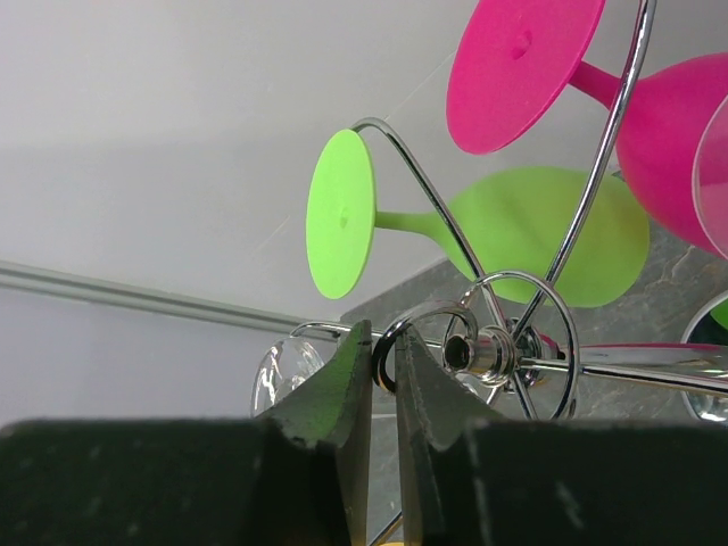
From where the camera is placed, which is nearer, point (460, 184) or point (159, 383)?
point (460, 184)

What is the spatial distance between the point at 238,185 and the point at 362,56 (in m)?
0.227

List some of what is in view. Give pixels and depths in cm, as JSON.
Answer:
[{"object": "rack", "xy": [485, 352], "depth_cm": 15.7}]

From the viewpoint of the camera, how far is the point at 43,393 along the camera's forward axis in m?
0.709

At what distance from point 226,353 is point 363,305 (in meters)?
0.254

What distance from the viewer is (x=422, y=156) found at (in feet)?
1.711

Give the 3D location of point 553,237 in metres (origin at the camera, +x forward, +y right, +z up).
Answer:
(0.239, 0.094, 0.018)

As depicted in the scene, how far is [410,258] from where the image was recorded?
2.390ft

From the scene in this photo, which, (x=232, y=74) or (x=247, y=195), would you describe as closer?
(x=232, y=74)

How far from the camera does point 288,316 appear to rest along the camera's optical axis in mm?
940

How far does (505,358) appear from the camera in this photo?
0.516ft

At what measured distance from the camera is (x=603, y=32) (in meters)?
0.385

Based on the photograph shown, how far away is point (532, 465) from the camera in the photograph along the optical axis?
0.032 m

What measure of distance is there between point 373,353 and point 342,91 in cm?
37.0

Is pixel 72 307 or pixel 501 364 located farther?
pixel 72 307

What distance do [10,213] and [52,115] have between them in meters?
0.209

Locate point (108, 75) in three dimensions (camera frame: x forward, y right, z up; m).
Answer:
(0.426, -0.216, 0.168)

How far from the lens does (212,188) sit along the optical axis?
0.570 m
